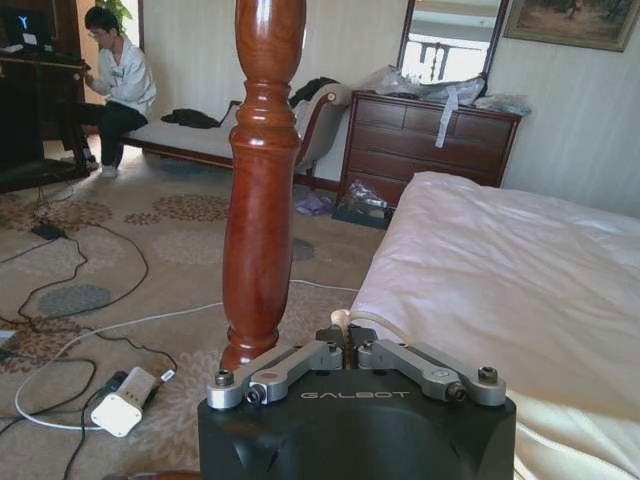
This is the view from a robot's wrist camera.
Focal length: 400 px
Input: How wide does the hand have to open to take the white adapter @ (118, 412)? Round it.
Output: 9 cm.
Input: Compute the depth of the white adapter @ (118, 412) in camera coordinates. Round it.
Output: 98 cm.
